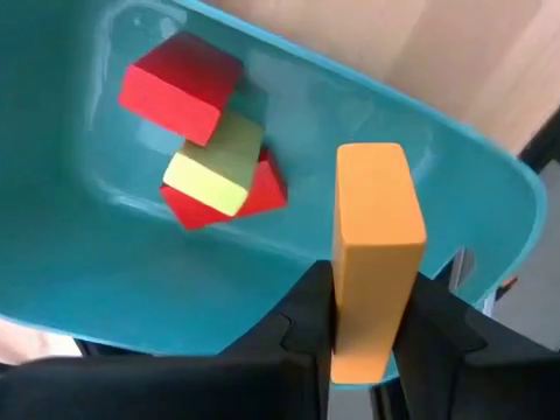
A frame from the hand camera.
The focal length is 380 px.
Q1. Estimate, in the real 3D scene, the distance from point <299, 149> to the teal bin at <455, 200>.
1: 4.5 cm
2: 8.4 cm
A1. 2

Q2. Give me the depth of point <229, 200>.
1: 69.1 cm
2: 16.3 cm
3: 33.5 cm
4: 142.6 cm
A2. 2

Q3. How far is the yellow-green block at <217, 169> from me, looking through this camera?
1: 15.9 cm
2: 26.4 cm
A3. 1

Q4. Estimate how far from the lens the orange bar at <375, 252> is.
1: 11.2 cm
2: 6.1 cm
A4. 2

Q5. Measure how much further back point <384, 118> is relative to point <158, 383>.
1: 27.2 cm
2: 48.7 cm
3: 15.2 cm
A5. 3

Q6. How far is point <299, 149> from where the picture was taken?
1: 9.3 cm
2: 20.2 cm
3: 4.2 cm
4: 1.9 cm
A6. 2

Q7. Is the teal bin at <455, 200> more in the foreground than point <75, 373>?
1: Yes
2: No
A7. 2

